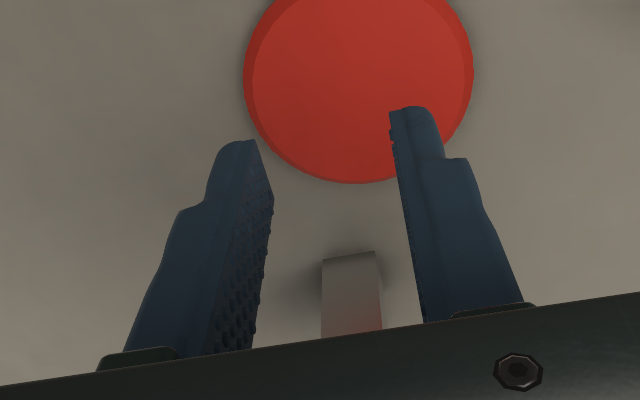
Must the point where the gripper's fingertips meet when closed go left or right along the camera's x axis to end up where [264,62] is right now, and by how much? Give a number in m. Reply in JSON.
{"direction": "left", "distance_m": 0.022}

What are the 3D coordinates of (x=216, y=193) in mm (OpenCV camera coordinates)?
(-23, -1, 128)

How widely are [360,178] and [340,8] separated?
6.7cm

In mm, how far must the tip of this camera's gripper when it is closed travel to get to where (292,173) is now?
84

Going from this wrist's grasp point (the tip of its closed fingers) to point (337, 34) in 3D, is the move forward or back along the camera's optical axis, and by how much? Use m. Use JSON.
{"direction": "forward", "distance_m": 0.043}

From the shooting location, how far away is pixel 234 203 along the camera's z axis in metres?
0.12

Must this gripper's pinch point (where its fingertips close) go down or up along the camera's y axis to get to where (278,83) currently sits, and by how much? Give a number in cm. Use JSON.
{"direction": "up", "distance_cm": 3.0}

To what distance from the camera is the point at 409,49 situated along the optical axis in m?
0.20

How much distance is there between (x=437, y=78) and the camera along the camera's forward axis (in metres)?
0.20

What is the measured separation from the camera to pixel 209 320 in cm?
9.5

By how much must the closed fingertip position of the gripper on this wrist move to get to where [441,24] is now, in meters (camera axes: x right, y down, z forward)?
(0.038, -0.048, 0.040)

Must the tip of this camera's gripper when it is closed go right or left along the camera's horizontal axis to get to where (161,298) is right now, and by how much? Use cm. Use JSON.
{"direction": "left", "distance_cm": 3.0}

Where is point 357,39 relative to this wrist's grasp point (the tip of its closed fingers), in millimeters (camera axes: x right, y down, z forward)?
(11, -43, 43)

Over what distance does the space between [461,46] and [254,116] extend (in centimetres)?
7.8

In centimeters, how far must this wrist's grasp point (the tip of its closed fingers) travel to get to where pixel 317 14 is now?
6.4

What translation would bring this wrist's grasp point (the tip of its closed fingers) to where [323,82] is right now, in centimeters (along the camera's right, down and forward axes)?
(-0.1, -3.1, 5.2)

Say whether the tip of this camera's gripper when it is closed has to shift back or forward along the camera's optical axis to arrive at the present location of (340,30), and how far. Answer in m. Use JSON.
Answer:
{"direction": "forward", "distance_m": 0.042}

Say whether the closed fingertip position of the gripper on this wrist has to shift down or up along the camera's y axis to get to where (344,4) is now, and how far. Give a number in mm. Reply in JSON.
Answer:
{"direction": "up", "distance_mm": 53}

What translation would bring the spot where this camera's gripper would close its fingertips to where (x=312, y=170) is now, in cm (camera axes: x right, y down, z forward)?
(-0.5, 0.0, 7.3)

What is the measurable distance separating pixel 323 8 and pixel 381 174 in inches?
2.68
